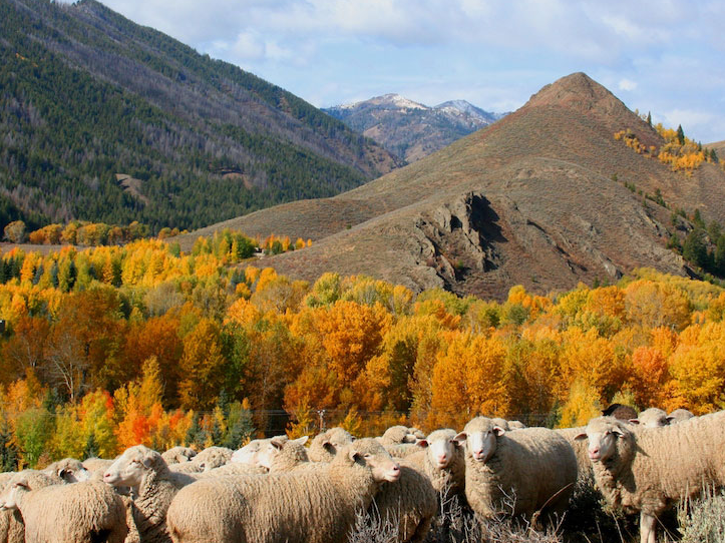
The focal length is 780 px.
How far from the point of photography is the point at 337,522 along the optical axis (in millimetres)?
9849

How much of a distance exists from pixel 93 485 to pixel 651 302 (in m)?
74.8

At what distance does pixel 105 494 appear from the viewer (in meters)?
10.4

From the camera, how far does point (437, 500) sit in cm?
1142

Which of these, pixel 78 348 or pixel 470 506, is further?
pixel 78 348

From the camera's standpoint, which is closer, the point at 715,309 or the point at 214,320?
the point at 214,320

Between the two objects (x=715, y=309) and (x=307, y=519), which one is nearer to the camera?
(x=307, y=519)

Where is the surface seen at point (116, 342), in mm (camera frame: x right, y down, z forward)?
(-17525, 5050, 55338)

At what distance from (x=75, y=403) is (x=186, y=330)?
9.18 metres

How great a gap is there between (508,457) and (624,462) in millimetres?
1704

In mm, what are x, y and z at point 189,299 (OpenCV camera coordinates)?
(-17435, 2782, 78114)

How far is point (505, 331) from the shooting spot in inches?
2821

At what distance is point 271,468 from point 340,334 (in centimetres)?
4588

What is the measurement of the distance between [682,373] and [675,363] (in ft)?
3.57

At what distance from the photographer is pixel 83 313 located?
60855 mm

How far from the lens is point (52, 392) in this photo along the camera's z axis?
164 ft

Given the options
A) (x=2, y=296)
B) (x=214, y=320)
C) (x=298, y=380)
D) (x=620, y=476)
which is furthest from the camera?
(x=2, y=296)

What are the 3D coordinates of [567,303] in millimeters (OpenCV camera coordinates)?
(20821, 3228, 80419)

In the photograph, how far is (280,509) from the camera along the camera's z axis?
376 inches

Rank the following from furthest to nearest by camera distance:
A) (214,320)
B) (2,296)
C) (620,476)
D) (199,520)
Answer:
(2,296), (214,320), (620,476), (199,520)

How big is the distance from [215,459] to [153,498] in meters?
5.57

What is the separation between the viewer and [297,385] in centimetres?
5162

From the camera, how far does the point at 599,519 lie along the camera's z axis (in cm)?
1273
